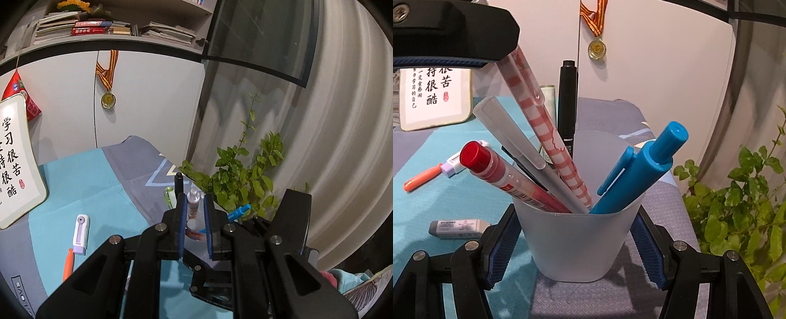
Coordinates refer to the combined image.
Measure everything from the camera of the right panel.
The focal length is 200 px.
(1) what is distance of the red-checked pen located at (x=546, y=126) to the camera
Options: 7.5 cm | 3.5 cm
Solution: 7.5 cm
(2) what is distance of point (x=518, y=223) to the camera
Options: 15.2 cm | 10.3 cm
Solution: 10.3 cm
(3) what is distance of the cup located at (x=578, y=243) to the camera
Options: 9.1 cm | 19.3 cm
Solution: 9.1 cm
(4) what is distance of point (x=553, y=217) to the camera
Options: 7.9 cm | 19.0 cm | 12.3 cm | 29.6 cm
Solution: 7.9 cm
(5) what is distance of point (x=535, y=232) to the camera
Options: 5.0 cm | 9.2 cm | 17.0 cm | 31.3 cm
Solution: 9.2 cm
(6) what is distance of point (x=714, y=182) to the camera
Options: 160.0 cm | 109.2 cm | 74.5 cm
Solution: 74.5 cm
